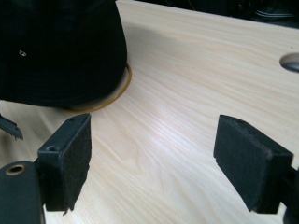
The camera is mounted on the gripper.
<question>What depth does the camera see the hat located at [48, 48] at in cm? Tell me briefly.</question>
<answer>The hat located at [48, 48] sits 23.9 cm from the camera.</answer>
<question>Depth of the point at [237, 91] from the viewer in cm? Tell me briefly.</question>
<answer>From the viewpoint of this photo, the point at [237, 91] is 31.0 cm away.</answer>
<question>Find the depth of the point at [104, 88]. Answer in cm. Tell me briefly.</question>
<answer>The camera sees the point at [104, 88] at a depth of 33.7 cm.</answer>
<question>What's the depth of the point at [166, 61] in this frame in cm? Tell me briefly.</question>
<answer>The range from the camera to the point at [166, 61] is 39.1 cm.</answer>
<question>Any idea how far the point at [237, 91] is from the hat located at [48, 48] in cm? Tell me briefly.</question>
<answer>The straight-line distance between the point at [237, 91] and the hat located at [48, 48] is 26.7 cm.</answer>
<question>Is the point at [220, 149] less than 4 cm out from the lens?</question>
<answer>no</answer>
